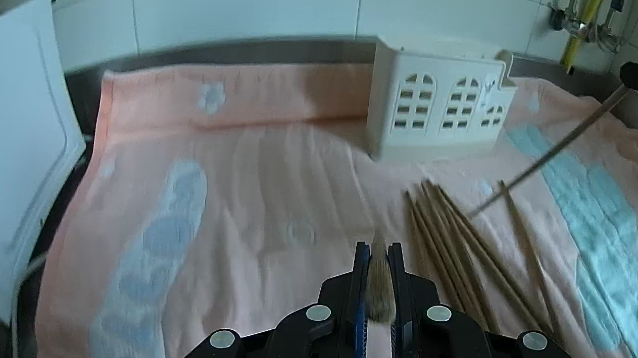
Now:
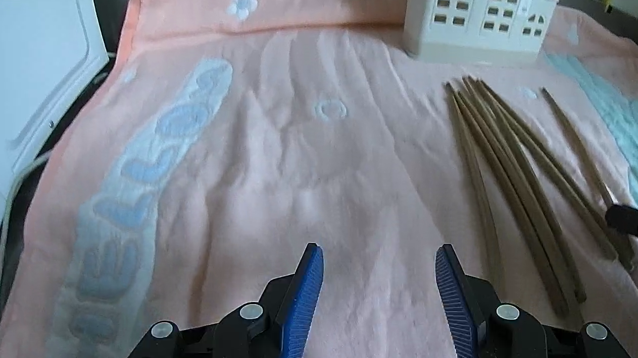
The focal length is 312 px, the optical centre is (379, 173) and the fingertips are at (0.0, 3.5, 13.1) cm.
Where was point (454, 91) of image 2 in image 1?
[412, 200]
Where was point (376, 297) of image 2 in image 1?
out of view
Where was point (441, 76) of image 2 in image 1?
[400, 183]
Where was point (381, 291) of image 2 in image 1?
out of view
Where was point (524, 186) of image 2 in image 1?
[471, 301]
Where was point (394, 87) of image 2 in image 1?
[356, 203]
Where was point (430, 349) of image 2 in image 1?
out of view
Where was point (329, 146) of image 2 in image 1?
[301, 275]
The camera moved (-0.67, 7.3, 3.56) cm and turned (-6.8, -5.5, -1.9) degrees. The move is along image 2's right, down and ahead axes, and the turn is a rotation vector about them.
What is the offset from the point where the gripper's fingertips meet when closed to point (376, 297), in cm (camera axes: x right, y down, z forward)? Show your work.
Match in image 1: out of view, so can't triangulate
Depth ≈ 15.1 cm
Right of the camera ≈ -0.2 cm
Down from the camera ≈ 6.3 cm
Offset = (right, down, depth) − fingertips = (-0.2, 6.3, 15.1) − (0.0, 3.5, 13.1) = (-0.2, 2.8, 2.0) cm
Would closing now pinch that exact spot? no
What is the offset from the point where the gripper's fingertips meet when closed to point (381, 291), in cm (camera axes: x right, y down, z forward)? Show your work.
Match in image 1: out of view, so can't triangulate
Depth ≈ 15.3 cm
Right of the camera ≈ 0.1 cm
Down from the camera ≈ 6.1 cm
Offset = (right, down, depth) − fingertips = (0.1, 6.1, 15.3) − (0.0, 3.5, 13.1) = (0.1, 2.6, 2.2) cm
Would closing now pinch that exact spot? no
